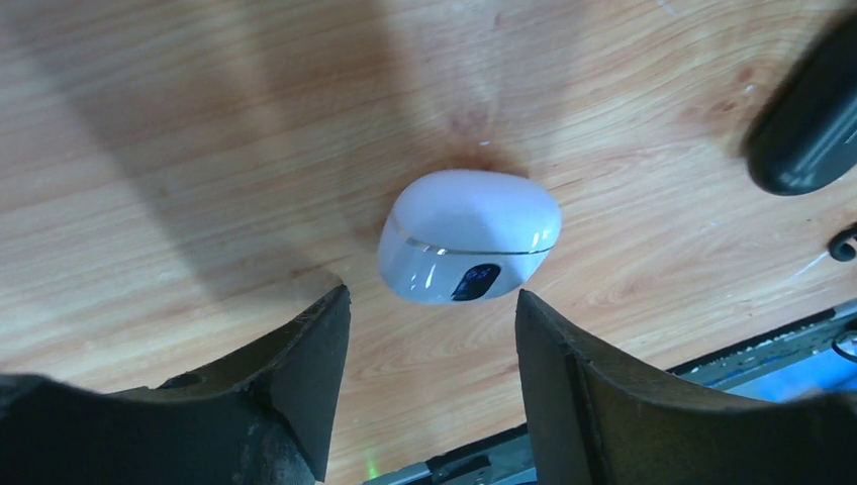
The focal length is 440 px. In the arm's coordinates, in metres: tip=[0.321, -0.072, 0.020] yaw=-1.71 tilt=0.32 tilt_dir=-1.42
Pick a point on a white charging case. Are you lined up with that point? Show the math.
White charging case: at (474, 221)
Going straight down, the gripper lands at: (421, 271)
Gap right in the picture ≈ 0.008 m
Gap up in the picture ≈ 0.043 m
Picture right, in the arm's axes = (cos(yaw), sin(yaw)) = (cos(-1.71), sin(-1.71)) = (-0.139, -0.990)
Picture up, in the arm's axes = (-sin(yaw), cos(yaw)) = (0.990, -0.139)
Move = gap right × picture right + gap up × picture up = 0.008 × (-0.139, -0.990) + 0.043 × (0.990, -0.139) = (0.041, -0.014) m
Target = tip + move = (0.321, -0.072) + (0.041, -0.014) = (0.362, -0.086) m
Distance to move = √(0.041² + (-0.014)²) = 0.043 m
Lined up (within 0.02 m)? 0.043 ≥ 0.02, so no
